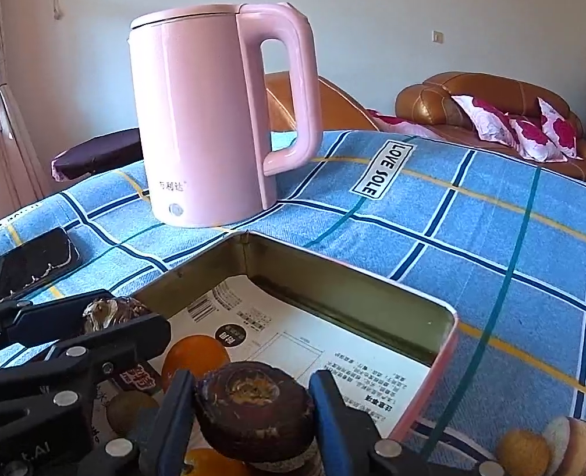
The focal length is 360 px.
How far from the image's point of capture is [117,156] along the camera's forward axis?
1.569 meters

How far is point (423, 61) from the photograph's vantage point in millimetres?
2302

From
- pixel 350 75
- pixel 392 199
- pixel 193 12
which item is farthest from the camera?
pixel 350 75

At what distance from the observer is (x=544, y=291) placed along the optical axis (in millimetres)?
224

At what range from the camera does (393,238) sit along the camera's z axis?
0.296 metres

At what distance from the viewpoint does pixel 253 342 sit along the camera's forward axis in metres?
0.207

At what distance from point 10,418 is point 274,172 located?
0.314 m

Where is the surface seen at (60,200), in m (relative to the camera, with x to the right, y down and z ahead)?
(-0.272, -0.054, 0.359)

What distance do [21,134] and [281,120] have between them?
58.88 inches

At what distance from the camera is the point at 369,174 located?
37.1 centimetres

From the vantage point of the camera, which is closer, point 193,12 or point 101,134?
point 193,12

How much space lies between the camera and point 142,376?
172 mm

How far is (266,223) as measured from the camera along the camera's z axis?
0.338 m

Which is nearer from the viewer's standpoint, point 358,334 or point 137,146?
point 358,334

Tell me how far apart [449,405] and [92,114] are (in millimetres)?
2320

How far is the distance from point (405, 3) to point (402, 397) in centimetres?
271.4

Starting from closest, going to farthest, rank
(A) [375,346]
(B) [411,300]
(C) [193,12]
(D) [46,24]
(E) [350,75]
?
(B) [411,300] → (A) [375,346] → (C) [193,12] → (D) [46,24] → (E) [350,75]

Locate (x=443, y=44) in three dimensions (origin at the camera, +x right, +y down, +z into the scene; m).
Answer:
(1.174, -1.497, 2.267)

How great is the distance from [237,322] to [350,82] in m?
2.370

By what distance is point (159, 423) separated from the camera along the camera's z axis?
78 millimetres

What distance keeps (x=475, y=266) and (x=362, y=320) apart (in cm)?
11.9

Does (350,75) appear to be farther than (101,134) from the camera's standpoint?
Yes

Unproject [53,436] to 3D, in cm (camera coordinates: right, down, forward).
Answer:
(-5.6, 4.6, 6.1)
